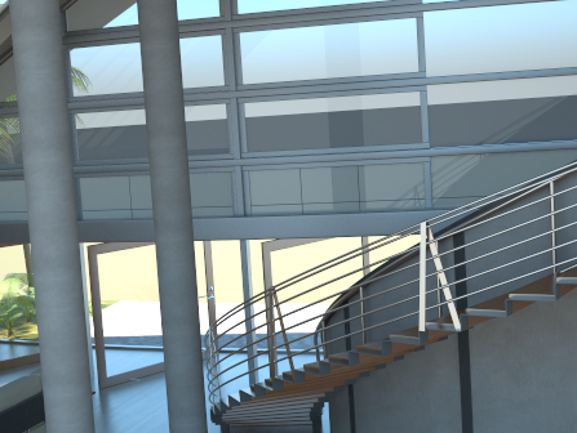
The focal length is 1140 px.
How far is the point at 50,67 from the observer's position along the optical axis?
8679 mm

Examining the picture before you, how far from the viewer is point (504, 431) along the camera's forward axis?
376 inches

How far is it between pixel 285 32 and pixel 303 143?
143 cm

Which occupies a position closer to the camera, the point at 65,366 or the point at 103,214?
the point at 65,366

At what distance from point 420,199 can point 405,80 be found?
4.88 ft

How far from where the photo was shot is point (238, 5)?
1473cm

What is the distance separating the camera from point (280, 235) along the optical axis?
47.9ft

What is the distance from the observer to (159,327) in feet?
53.3

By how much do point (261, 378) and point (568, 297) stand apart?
23.5 ft

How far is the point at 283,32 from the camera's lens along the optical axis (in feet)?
47.9

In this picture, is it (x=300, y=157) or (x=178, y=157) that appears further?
(x=300, y=157)

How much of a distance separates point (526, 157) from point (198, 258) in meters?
5.20

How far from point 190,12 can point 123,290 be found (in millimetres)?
3909

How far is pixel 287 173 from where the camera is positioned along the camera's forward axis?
48.5 ft

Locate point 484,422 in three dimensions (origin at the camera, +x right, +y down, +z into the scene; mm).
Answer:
(1651, 1735, 9669)

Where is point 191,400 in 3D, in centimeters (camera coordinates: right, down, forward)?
(-95, 180, 1117)

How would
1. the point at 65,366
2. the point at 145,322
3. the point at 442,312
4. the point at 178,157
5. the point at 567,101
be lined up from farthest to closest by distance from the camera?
1. the point at 145,322
2. the point at 567,101
3. the point at 178,157
4. the point at 442,312
5. the point at 65,366

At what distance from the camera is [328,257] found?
610 inches

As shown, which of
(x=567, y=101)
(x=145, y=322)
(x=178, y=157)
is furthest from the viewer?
(x=145, y=322)

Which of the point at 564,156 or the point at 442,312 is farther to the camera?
the point at 564,156

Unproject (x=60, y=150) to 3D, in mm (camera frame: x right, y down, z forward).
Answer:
(-1756, -511, 8756)

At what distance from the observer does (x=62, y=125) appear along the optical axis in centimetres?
877

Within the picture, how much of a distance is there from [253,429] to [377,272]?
3574 millimetres
